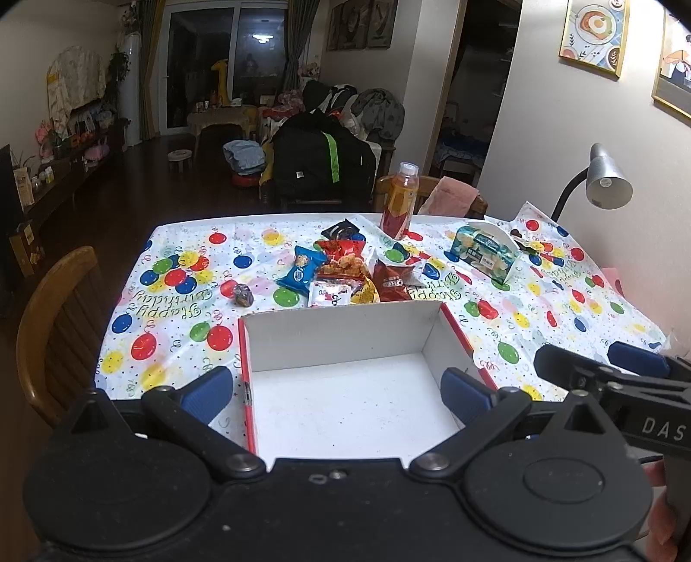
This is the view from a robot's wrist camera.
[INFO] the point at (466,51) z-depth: 132.6 inches
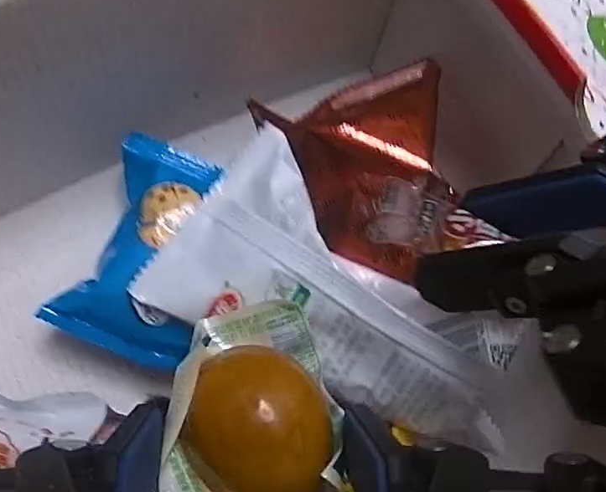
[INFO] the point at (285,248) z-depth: 7.7 inches
